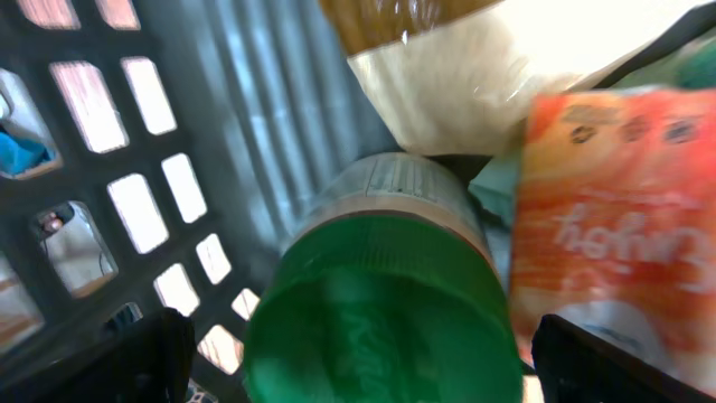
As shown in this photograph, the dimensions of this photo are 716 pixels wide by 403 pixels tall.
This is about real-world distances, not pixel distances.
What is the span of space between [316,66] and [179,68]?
52 millimetres

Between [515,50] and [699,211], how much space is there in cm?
5.4

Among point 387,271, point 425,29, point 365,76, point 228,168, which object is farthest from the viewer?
point 228,168

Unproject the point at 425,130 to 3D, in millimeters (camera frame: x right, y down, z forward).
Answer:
(23, -25, 124)

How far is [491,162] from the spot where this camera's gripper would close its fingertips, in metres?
0.07

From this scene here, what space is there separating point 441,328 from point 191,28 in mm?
138

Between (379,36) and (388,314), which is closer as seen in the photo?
(388,314)

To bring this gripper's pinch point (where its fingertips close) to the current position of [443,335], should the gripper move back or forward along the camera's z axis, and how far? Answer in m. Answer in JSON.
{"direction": "back", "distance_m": 0.021}

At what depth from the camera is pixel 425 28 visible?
0.325ft

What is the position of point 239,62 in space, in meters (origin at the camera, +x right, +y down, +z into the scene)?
(-0.047, -0.055, 0.143)

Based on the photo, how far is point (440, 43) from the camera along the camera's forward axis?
10.0cm

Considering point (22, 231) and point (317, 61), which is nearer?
point (22, 231)

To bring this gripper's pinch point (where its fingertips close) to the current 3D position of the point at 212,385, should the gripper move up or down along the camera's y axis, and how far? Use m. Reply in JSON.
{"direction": "down", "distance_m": 0.032}

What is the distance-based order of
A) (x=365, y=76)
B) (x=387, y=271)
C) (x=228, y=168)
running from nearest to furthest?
(x=387, y=271) < (x=365, y=76) < (x=228, y=168)

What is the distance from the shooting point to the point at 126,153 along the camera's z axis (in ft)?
0.39

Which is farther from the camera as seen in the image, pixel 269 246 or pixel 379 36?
pixel 269 246

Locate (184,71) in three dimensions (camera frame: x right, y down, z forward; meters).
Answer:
(-0.068, -0.051, 0.140)

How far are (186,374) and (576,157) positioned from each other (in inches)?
4.57

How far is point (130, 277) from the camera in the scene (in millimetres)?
115

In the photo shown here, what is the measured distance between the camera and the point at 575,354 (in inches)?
3.07

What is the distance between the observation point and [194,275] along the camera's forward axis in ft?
0.46

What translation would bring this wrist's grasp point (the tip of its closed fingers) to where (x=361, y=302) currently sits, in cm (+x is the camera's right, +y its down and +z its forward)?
(0.1, -1.3, -2.0)

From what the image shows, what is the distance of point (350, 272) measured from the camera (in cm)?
7.3

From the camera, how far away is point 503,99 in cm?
10.0

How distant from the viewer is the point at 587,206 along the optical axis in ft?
0.27
